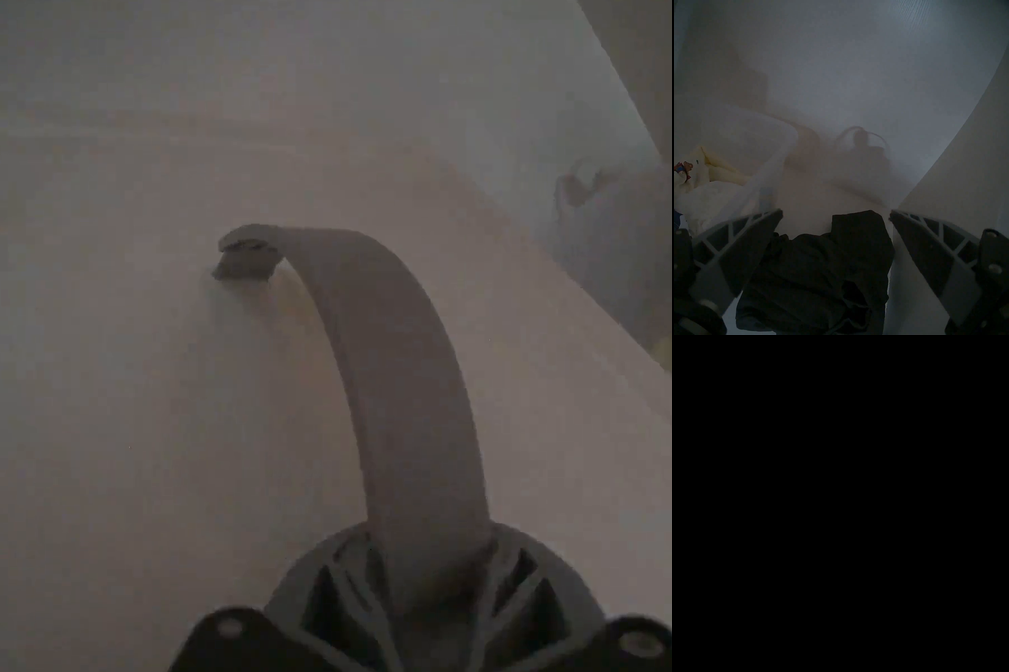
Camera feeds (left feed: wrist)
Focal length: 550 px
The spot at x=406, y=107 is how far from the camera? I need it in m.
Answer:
About 0.577 m.
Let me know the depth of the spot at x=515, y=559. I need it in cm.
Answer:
The spot at x=515, y=559 sits about 9.6 cm away.
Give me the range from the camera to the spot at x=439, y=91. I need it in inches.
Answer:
Close to 23.4 in.
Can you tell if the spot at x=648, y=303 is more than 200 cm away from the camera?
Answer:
No
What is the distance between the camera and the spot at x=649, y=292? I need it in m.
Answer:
Somewhere near 0.713 m.
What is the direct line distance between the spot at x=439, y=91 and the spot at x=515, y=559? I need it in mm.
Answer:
The distance is about 593 mm.
